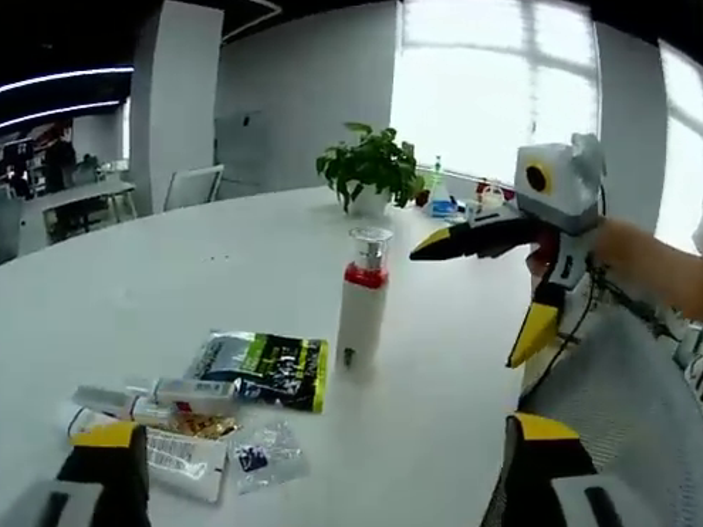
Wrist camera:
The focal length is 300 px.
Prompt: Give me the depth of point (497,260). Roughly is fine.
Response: approximately 79 centimetres

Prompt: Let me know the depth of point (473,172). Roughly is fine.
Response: approximately 225 centimetres

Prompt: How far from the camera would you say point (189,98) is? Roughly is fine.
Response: approximately 224 centimetres

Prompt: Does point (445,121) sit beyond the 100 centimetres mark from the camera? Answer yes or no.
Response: yes

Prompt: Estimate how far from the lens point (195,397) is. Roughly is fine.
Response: approximately 23 centimetres

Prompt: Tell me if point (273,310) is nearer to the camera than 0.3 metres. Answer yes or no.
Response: no

